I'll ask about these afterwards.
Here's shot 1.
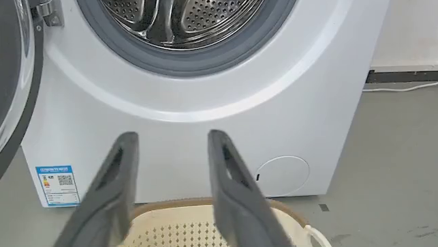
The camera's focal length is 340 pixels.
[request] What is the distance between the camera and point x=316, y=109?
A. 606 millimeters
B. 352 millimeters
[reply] A. 606 millimeters
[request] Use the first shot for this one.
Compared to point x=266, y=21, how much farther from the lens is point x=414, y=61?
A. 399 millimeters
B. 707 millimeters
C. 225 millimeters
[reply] B. 707 millimeters
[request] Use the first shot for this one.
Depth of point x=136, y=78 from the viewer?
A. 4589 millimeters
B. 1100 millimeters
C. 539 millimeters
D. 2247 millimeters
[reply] C. 539 millimeters
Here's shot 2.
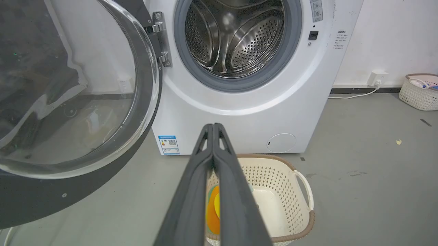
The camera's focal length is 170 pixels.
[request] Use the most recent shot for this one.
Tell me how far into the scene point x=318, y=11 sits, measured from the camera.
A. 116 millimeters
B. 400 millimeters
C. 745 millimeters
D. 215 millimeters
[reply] B. 400 millimeters
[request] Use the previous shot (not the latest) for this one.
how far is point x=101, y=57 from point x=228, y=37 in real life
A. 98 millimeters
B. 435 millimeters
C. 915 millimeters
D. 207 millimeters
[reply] D. 207 millimeters
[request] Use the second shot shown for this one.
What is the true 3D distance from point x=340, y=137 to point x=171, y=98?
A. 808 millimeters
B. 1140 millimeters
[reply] A. 808 millimeters
